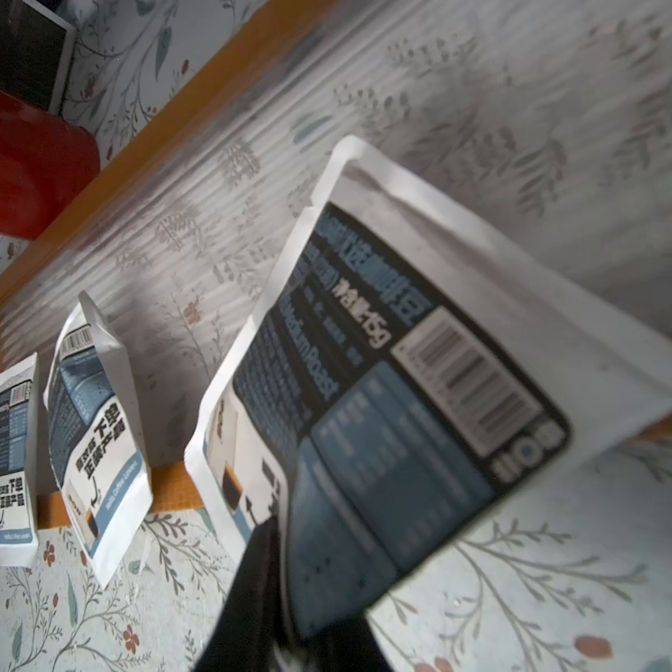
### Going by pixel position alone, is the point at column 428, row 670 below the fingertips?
yes

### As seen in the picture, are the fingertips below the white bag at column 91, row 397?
yes

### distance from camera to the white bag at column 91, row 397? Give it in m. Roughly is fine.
0.18

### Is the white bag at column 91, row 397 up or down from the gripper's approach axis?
down

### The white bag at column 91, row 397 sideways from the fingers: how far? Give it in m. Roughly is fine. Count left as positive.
0.10

